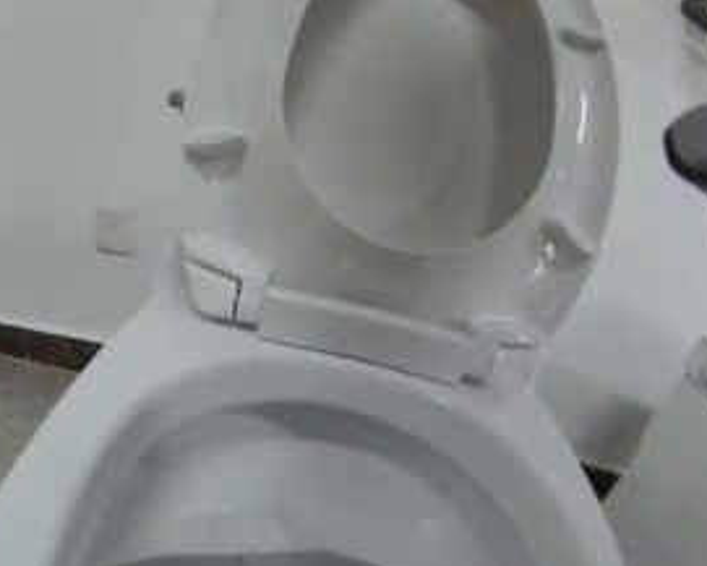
Of the bowl seen at (37, 525) and the point at (92, 356), the one sitting further away is the point at (92, 356).
Between the point at (379, 199) and the point at (1, 434), the one more in the foreground is the point at (379, 199).
The distance from the camera to the point at (416, 118) is 0.385 m.
